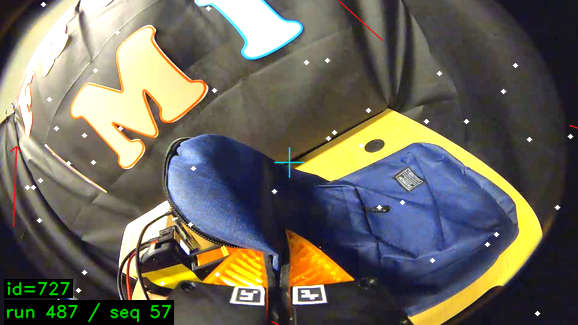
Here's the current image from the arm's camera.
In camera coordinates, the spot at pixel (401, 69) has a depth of 16.8 inches.
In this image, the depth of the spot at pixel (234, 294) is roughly 2.4 inches.
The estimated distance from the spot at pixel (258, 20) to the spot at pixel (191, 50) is 7.1 inches.
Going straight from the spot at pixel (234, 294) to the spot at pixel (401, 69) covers 24.6 inches.
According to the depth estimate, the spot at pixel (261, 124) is 18.9 inches from the camera.
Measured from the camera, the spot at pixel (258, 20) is 13.1 inches away.
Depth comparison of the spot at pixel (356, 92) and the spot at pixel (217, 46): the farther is the spot at pixel (356, 92).
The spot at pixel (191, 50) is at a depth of 13.3 inches.
